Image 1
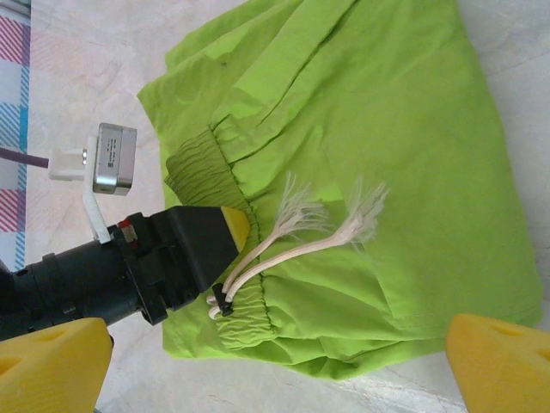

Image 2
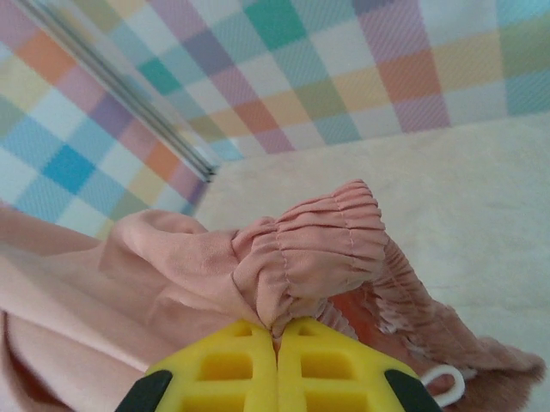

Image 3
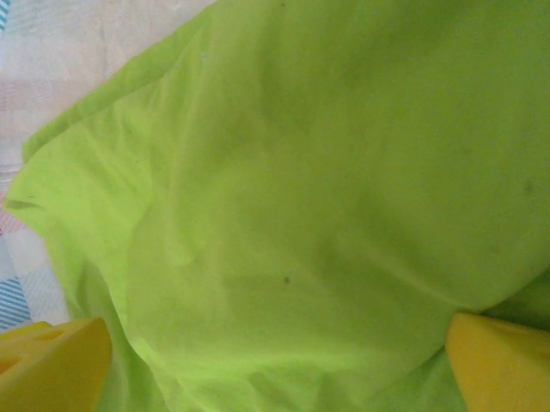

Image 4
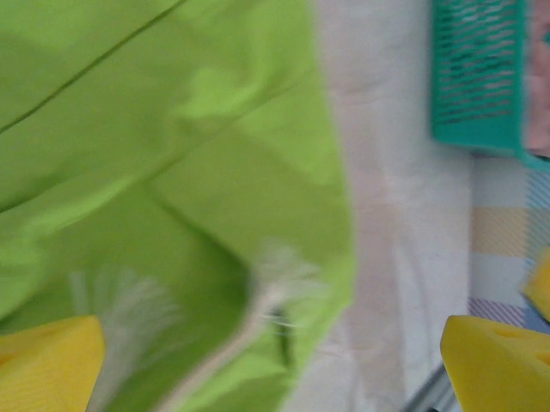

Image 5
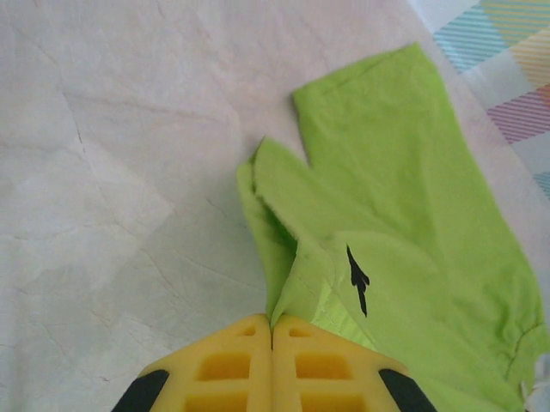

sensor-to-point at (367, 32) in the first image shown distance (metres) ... 0.215
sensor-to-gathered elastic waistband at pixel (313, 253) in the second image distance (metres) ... 0.086
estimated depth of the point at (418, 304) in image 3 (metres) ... 0.101
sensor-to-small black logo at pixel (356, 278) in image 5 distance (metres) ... 0.349
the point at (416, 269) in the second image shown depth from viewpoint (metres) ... 0.500
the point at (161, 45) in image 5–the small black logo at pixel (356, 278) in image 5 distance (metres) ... 0.296
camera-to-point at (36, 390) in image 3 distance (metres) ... 0.067
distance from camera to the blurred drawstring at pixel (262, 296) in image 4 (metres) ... 0.144
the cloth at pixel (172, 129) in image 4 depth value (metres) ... 0.150
